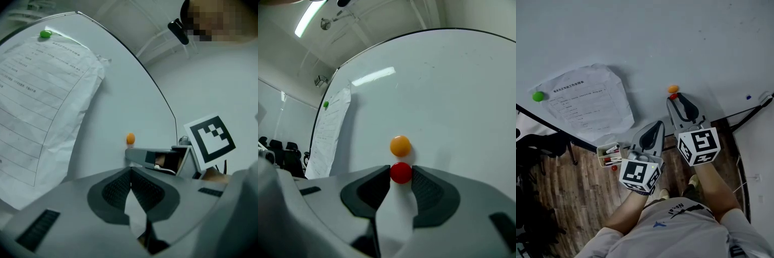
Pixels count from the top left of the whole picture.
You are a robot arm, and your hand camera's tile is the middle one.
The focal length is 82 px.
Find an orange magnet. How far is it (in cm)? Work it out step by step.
Pixel: (401, 145)
Edges: (400, 135), (400, 157)
Apparent span = 157 - 135 = 22 px
True span ≈ 2.9 cm
Depth = focal length * true span / apparent span = 82 * 2.9 / 22 = 10.8 cm
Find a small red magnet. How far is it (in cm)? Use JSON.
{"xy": [401, 173], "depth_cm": 10.3}
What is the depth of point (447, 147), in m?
0.096
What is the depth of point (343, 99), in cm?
18.7
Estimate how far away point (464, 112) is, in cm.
9.9
